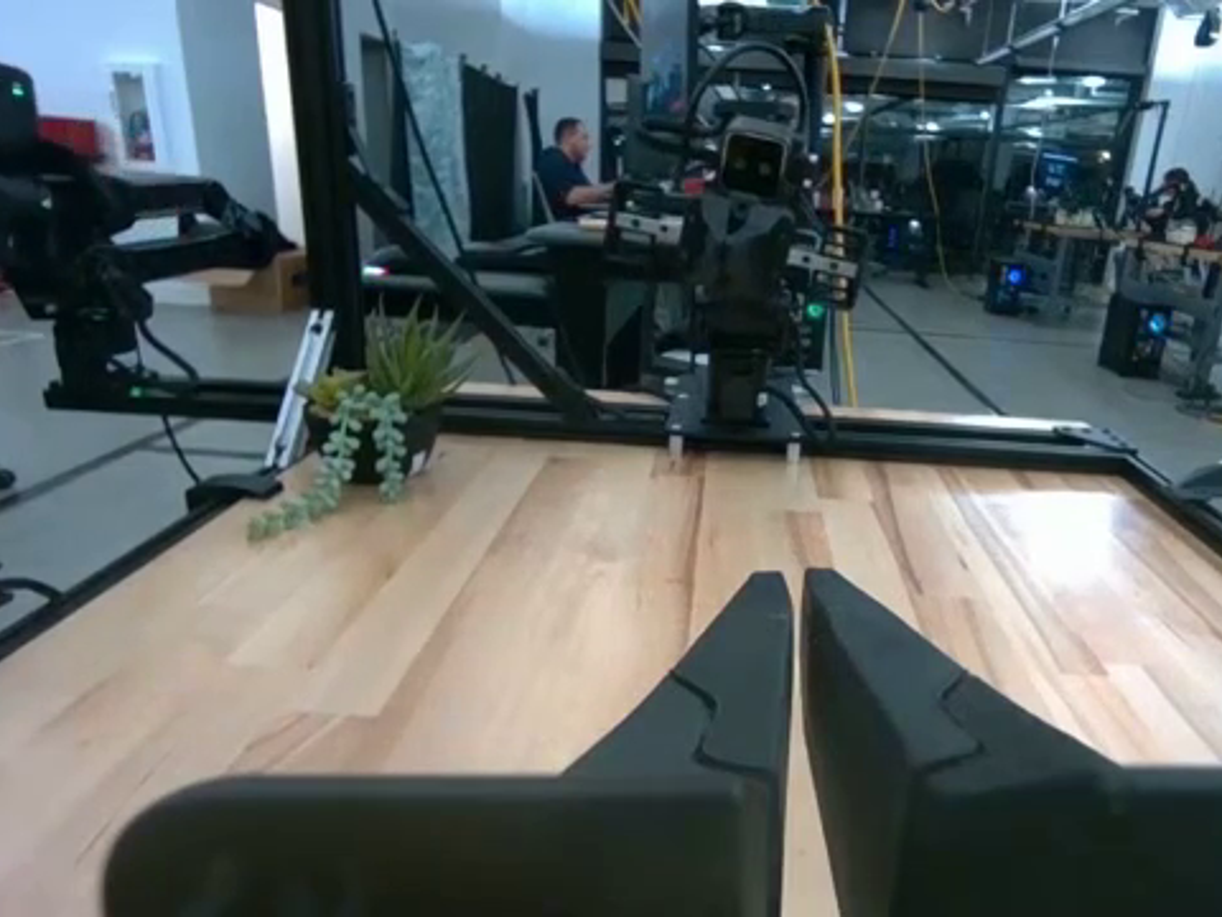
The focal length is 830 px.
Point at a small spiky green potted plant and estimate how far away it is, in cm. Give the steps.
Location: (372, 406)
Edge pixels: (309, 410), (424, 464)
Size in pixels = sqrt((424 - 309)^2 + (464 - 410)^2) = 127 px
Physical size ≈ 9.1 cm
Depth = focal length * physical size / size in pixels = 830 * 9.1 / 127 = 59.5 cm
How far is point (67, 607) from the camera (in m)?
0.447
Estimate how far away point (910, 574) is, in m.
0.549
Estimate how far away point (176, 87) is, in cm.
497.8
